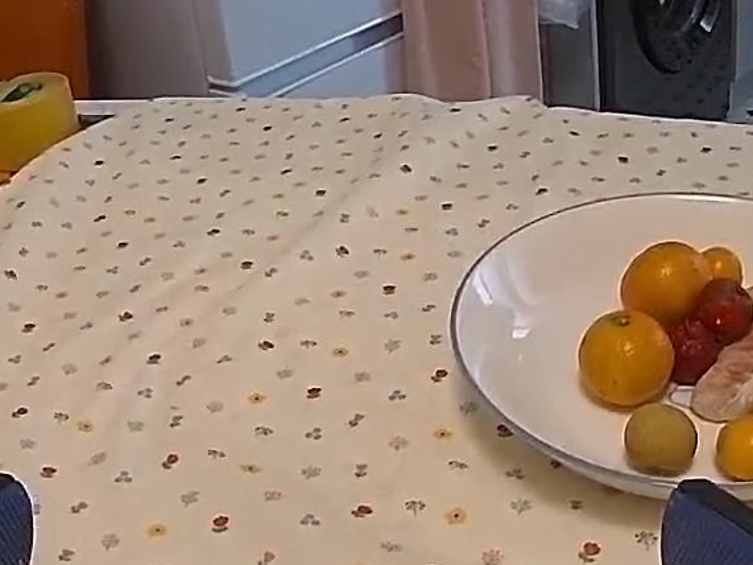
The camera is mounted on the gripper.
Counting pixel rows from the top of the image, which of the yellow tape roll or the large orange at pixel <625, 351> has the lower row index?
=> the yellow tape roll
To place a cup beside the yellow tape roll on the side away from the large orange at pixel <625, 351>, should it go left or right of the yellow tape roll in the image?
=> left
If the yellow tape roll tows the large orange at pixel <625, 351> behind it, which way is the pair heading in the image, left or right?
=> left
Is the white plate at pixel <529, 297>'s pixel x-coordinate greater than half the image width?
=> yes
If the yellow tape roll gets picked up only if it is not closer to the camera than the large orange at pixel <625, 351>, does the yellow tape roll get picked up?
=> yes
